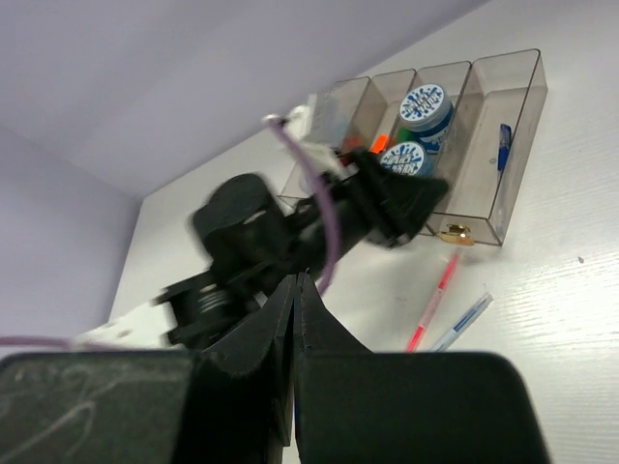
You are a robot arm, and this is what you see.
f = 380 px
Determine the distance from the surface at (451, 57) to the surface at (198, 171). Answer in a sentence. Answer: The real-world distance between the surface at (451, 57) and the surface at (198, 171) is approximately 23.8 inches.
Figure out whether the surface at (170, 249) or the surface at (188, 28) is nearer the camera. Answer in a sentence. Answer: For the surface at (188, 28) versus the surface at (170, 249), closer to the camera is the surface at (188, 28).
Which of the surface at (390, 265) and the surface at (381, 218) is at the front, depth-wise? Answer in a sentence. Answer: Checking the surface at (390, 265) against the surface at (381, 218), the one with less depth is the surface at (381, 218).
